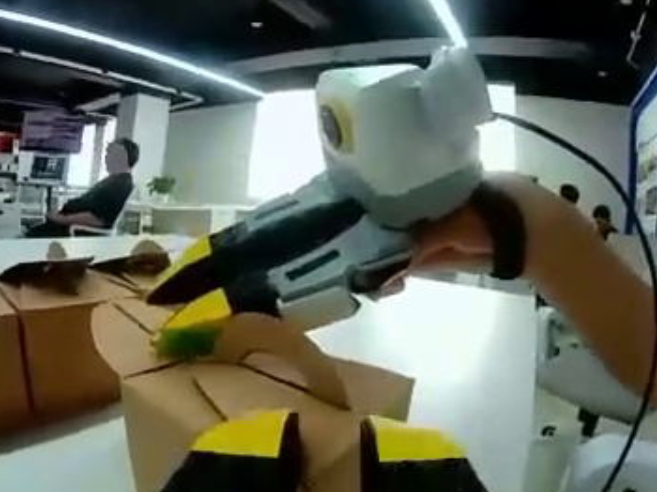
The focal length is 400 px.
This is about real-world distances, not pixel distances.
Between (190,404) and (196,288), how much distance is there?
0.086 metres

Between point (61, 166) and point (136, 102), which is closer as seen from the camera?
point (61, 166)

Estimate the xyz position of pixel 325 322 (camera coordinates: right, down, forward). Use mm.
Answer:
(-1, 35, 180)

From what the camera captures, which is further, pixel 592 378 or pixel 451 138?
pixel 592 378

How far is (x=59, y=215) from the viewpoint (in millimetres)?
2050

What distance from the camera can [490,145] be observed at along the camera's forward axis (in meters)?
4.221

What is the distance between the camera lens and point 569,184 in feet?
12.615

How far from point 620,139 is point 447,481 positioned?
496.8 centimetres

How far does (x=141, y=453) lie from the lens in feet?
0.471

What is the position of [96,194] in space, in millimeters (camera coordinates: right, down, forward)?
(-1485, -323, 2218)

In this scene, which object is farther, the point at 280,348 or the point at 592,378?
the point at 592,378

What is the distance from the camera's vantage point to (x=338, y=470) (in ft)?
0.383

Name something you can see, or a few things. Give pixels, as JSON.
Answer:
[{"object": "brown paper box", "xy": [252, 410]}]

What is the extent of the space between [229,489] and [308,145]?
5.389 meters

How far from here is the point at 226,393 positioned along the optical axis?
14.4 centimetres

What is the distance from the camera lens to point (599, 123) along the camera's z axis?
3.627 meters

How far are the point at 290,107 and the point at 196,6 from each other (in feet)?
7.789

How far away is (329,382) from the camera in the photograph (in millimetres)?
146
